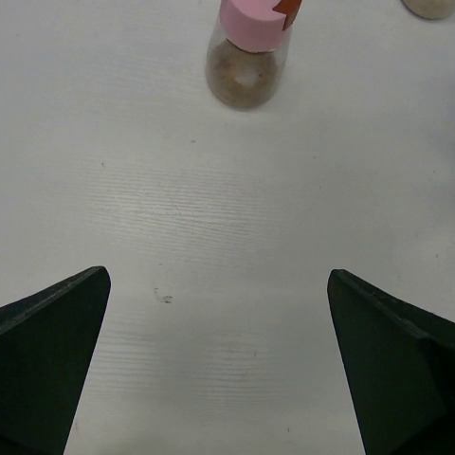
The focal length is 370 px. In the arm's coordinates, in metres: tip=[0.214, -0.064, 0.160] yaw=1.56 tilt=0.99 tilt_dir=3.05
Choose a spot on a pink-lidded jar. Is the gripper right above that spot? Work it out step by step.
Pink-lidded jar: pixel (251, 33)
Where the gripper would land: (203, 273)
Error right in the picture ≈ 0.022 m
Error up in the picture ≈ 0.142 m
Picture right, in the arm's axes = (cos(yaw), sin(yaw)) = (cos(1.56), sin(1.56)) = (0.011, 1.000)
Picture up, in the arm's axes = (-sin(yaw), cos(yaw)) = (-1.000, 0.011)
Move = error right × picture right + error up × picture up = 0.022 × (0.011, 1.000) + 0.142 × (-1.000, 0.011) = (-0.142, 0.024) m
Target = tip + move = (0.214, -0.064) + (-0.142, 0.024) = (0.072, -0.040) m
Distance to move = √((-0.142)² + 0.024²) = 0.144 m
Lined up (within 0.02 m)? 0.144 ≥ 0.02, so no
